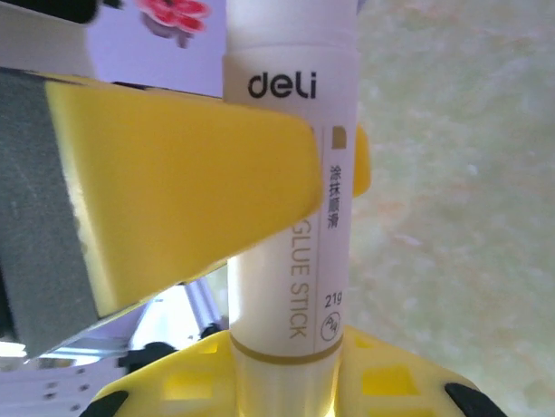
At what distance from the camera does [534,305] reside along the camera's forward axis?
257 millimetres

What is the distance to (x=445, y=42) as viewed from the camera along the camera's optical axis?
390 mm

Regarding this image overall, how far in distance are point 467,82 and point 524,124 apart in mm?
79

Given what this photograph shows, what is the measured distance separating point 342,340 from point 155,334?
697 mm

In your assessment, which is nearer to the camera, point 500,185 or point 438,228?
point 500,185

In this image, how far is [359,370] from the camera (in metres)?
0.071

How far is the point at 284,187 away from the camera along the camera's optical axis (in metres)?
0.052

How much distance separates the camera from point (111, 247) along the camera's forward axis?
0.049 meters

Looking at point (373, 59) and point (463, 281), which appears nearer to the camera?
point (463, 281)

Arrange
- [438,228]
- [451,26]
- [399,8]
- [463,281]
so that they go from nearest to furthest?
[463,281] < [438,228] < [451,26] < [399,8]

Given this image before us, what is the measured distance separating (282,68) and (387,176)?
0.359 metres

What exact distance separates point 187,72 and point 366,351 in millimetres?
568

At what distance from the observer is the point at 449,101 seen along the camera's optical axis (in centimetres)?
36.3

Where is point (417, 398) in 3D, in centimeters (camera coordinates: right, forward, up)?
(2.4, 5.9, -3.2)

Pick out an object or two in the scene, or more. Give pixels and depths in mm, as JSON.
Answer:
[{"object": "white glue stick", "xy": [290, 281], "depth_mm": 63}]

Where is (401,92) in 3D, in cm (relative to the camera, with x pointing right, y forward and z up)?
(14.7, 41.5, 13.8)

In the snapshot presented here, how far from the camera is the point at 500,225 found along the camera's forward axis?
0.291 m

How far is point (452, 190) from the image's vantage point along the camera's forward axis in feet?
1.087
